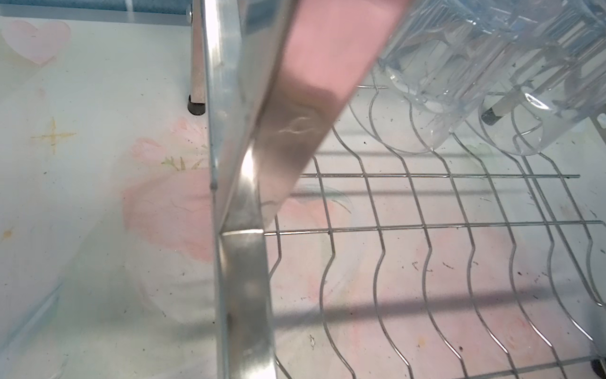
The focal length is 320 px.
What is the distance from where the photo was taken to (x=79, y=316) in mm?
172

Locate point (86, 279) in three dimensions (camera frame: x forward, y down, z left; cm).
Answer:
(18.2, 5.4, 14.1)

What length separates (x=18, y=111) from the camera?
0.211 m

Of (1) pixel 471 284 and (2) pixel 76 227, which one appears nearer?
(2) pixel 76 227

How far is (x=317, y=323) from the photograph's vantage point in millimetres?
223

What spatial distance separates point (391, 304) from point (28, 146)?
0.290 metres

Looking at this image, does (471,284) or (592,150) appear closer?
(471,284)

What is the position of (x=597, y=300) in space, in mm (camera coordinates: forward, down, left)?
(320, 90, -245)

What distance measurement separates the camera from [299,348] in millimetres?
212

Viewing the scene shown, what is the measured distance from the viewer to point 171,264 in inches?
8.07

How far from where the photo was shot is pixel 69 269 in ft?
0.592

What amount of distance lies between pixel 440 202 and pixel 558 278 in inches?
4.56

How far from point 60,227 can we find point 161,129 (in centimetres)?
10.2

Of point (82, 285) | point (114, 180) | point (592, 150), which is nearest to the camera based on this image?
point (82, 285)

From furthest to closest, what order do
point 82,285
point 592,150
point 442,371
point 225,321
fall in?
point 592,150 → point 442,371 → point 82,285 → point 225,321

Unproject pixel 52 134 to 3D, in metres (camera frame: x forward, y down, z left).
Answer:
(0.213, -0.040, 0.190)

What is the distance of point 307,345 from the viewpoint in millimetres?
214

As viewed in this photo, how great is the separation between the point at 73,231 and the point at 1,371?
0.084 m

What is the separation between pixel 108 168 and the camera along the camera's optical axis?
217mm

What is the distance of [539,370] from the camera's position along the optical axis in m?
0.270

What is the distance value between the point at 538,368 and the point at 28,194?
0.392 metres

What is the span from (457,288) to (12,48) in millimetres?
405

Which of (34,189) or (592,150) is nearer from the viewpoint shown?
(34,189)
